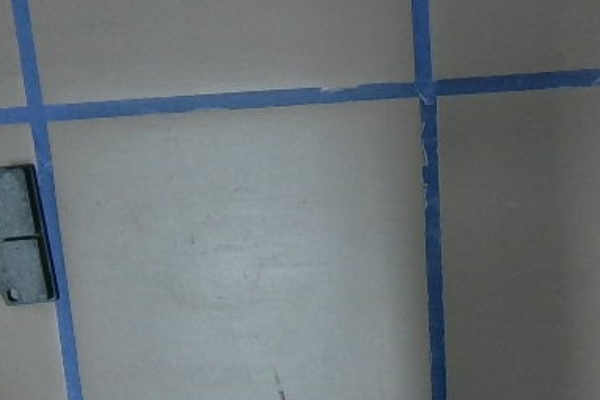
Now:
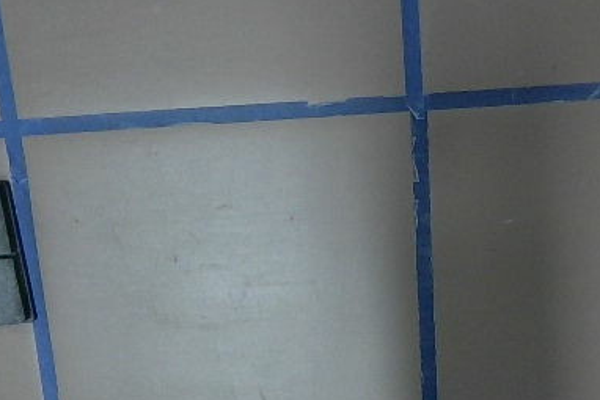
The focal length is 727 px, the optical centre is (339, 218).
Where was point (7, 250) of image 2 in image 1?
[31, 231]
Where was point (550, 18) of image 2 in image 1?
[555, 6]
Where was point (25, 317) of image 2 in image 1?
[48, 297]
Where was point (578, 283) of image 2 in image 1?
[584, 265]
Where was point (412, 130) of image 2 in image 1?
[421, 116]
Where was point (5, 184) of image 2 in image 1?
[30, 167]
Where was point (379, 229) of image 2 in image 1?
[389, 212]
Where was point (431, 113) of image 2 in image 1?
[439, 99]
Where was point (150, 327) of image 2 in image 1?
[167, 306]
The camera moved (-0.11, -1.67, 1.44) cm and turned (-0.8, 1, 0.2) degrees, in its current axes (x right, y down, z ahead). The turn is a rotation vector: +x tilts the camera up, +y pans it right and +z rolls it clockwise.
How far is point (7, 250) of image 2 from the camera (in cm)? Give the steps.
In image 1: (31, 231)
Lens distortion: small
Without the rotation = (31, 231) rotated by (0.8, -1, -0.2) degrees = (16, 222)
Shift in y = 222 - 250 = -28 px
Pixels from centre = 222 - 218 = 4 px
Depth = (focal length · move down - pixels from centre · move ahead) / shift = (727 · (-1.67) - 4 · 1.44) / (-28) = (-1214.09 - 5.76) / (-28) = -1219.85 / (-28) = 43.6 cm
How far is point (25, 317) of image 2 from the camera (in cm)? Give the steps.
In image 1: (48, 297)
Lens distortion: small
Without the rotation = (48, 297) rotated by (0.8, -1, -0.2) degrees = (34, 288)
Shift in y = 288 - 317 = -29 px
Pixels from centre = 288 - 218 = 70 px
Depth = (focal length · move down - pixels from centre · move ahead) / shift = (727 · (-1.67) - 70 · 1.44) / (-29) = (-1214.09 - 100.8) / (-29) = -1314.89 / (-29) = 45.3 cm
